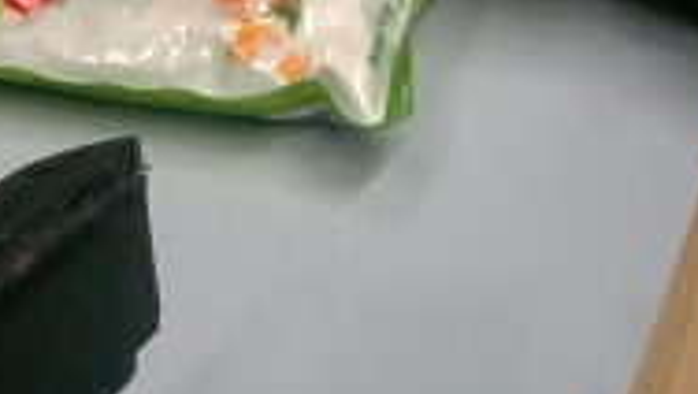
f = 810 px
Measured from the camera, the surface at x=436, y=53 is 323 millimetres away.
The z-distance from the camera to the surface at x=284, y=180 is 263 millimetres.
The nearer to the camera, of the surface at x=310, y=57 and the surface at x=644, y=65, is the surface at x=310, y=57.
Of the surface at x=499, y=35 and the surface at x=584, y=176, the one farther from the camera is the surface at x=499, y=35.
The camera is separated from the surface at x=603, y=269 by 233 millimetres.
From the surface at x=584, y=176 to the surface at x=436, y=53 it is 89 millimetres.
